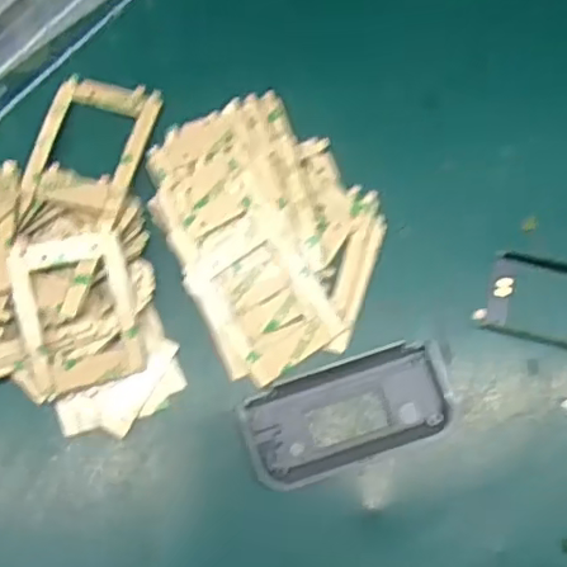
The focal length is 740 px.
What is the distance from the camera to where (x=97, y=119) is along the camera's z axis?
29.5 cm

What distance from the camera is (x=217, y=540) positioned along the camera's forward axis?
0.874 feet

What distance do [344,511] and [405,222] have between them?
114 millimetres

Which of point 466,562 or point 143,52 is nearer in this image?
point 466,562

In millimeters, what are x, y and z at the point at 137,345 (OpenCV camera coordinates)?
(-54, 23, 269)

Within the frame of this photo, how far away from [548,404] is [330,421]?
0.274 ft

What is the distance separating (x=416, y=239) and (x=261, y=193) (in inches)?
2.46

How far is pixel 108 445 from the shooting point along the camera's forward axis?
0.872ft

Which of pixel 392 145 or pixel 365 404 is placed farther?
pixel 392 145

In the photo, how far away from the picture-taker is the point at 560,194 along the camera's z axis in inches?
11.94

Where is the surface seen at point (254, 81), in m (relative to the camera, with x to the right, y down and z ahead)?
(-0.012, -0.077, 0.302)

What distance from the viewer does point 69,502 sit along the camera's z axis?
26.1 centimetres

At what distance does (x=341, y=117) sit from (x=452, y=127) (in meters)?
0.04

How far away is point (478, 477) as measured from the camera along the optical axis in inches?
10.91

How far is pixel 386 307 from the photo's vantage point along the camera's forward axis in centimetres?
28.9

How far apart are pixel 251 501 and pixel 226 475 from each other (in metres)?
0.01

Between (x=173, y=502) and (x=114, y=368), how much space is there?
5.4cm

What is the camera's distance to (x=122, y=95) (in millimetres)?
299

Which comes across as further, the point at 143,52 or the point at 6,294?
the point at 143,52

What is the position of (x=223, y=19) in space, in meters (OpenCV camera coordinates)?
(-0.024, -0.103, 0.310)

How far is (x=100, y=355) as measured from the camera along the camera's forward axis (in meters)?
0.27
